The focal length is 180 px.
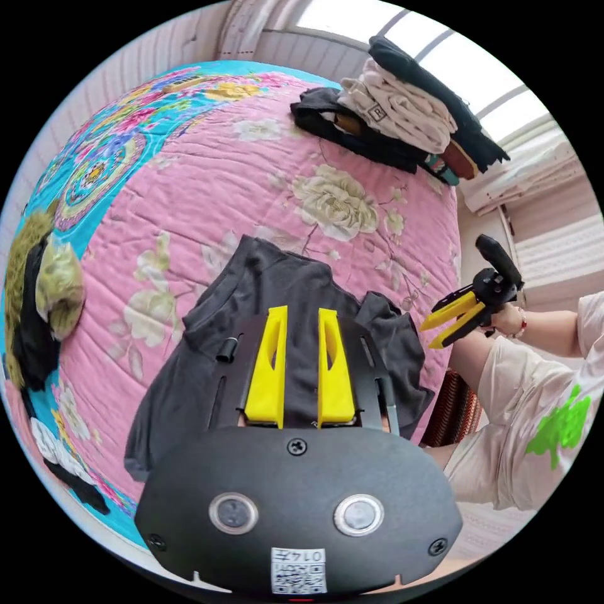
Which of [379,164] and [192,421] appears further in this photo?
[379,164]

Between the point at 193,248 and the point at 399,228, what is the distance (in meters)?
0.38

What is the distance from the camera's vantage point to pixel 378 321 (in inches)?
10.50

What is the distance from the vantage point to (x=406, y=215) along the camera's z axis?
13.02 inches

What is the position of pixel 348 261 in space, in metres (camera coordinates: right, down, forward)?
(0.073, -0.076, 0.281)

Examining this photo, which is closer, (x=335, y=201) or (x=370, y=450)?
(x=370, y=450)

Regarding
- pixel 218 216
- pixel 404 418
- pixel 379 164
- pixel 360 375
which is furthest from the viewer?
pixel 379 164

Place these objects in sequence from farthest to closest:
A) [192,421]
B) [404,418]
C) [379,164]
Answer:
[379,164] → [404,418] → [192,421]

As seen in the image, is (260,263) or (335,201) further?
(335,201)

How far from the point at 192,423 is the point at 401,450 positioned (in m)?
0.24

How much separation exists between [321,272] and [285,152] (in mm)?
257

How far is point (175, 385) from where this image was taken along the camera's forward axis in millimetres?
171

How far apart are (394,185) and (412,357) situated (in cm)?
39.6

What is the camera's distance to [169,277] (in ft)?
0.64

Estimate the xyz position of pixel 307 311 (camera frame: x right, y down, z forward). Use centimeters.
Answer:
(0.5, 0.6, 24.2)

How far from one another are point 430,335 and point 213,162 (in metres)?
0.53

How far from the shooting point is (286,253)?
0.25m

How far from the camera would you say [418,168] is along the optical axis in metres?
0.40

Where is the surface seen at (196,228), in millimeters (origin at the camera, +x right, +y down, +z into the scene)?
(-152, -112, 210)

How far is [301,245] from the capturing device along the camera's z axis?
10.29 inches

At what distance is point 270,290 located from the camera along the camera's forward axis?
0.770 ft

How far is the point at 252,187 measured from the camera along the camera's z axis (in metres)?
0.24

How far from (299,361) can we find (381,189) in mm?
394
